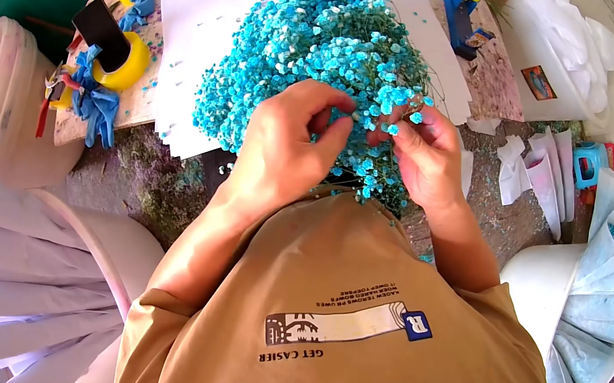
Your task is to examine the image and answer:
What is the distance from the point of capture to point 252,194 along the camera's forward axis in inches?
8.20

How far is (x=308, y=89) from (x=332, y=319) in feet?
0.621

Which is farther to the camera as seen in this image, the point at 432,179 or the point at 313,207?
the point at 313,207

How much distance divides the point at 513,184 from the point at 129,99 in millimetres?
1729

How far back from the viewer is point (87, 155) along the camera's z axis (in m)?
0.999

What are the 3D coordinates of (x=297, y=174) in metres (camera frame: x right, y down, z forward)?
(-0.007, -0.013, 0.202)

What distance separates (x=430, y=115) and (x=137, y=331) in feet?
1.269

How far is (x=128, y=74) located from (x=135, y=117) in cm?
9.4

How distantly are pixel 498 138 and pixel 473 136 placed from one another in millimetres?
230

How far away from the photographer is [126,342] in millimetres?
216

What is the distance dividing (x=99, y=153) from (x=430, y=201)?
1.405m

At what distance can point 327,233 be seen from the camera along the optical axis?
31.0 centimetres

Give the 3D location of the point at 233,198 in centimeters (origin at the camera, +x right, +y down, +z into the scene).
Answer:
(-6.1, 0.5, 21.6)

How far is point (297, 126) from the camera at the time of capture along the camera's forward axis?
196 mm

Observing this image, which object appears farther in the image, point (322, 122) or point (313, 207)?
point (313, 207)

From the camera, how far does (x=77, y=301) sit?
547mm

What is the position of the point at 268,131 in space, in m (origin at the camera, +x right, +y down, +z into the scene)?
(-0.029, -0.046, 0.198)

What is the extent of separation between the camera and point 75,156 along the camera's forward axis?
965mm

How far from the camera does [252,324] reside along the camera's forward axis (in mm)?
200

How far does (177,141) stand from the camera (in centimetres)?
42.7
